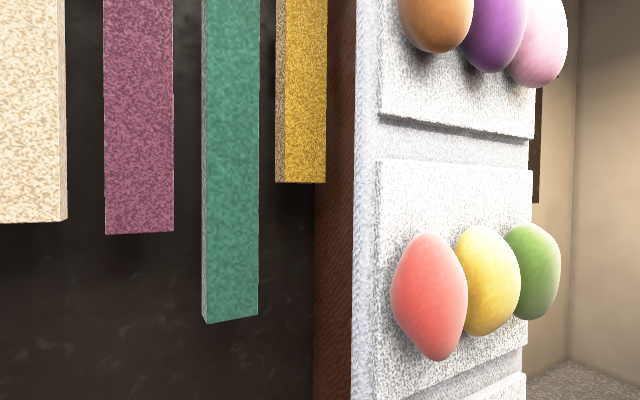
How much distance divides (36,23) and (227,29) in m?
0.252

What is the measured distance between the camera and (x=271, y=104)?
0.704m

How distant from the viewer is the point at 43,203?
0.418 meters

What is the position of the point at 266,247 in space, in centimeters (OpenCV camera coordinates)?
(-12.1, 10.7, 70.9)

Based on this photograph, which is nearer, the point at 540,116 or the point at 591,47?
the point at 540,116

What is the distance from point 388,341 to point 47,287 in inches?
21.92

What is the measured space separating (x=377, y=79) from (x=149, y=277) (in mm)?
535

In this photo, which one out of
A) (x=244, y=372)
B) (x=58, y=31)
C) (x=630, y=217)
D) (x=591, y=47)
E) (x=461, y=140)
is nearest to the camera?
(x=58, y=31)

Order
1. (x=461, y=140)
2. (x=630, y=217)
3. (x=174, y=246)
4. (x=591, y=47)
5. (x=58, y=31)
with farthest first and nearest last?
(x=591, y=47) → (x=630, y=217) → (x=174, y=246) → (x=461, y=140) → (x=58, y=31)

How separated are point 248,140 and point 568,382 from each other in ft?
7.161

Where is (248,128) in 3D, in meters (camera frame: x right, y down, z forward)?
(-0.126, -0.126, 0.553)

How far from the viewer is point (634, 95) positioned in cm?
167.5

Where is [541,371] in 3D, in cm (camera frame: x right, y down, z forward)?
(126.8, 98.2, 179.9)

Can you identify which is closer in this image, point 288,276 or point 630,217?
point 288,276

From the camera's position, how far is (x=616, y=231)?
1742mm

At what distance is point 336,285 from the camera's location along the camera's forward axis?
686 millimetres

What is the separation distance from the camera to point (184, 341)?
0.629m

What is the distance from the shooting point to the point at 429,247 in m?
0.409

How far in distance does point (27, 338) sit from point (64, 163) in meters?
0.302

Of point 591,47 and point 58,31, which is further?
point 591,47

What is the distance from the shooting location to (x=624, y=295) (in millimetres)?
1714

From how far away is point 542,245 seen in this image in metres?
0.530

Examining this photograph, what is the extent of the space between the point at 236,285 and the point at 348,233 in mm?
240
